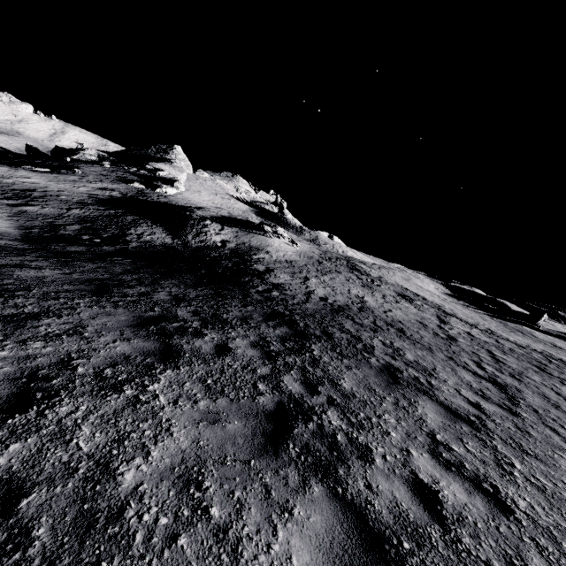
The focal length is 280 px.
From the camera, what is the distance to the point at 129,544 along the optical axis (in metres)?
2.10

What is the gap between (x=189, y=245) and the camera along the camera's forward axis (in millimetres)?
23469

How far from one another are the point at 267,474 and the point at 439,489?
2234 mm

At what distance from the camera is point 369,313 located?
14.6m

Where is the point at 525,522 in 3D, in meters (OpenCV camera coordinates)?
(2.91, 2.86, 3.39)

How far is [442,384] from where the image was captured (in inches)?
286

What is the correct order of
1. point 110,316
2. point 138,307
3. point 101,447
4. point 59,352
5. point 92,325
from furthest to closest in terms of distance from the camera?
point 138,307, point 110,316, point 92,325, point 59,352, point 101,447

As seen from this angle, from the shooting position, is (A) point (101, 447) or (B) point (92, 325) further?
(B) point (92, 325)

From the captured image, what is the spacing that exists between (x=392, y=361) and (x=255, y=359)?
427cm

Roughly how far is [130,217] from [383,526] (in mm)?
29182

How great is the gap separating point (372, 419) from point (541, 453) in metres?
3.38

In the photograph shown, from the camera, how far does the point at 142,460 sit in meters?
2.84

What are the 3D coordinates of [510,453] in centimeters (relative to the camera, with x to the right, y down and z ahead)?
(392, 293, 487)

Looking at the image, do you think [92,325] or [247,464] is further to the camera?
[92,325]

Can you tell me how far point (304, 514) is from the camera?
8.91 ft

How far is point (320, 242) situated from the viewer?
59.2 metres

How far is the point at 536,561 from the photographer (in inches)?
114

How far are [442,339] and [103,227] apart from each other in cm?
2341

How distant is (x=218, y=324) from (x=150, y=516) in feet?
17.5

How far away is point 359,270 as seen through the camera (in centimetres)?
3284

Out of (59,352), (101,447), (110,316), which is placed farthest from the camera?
(110,316)

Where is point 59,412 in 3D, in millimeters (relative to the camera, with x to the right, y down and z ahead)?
(-2507, 1455, 3178)
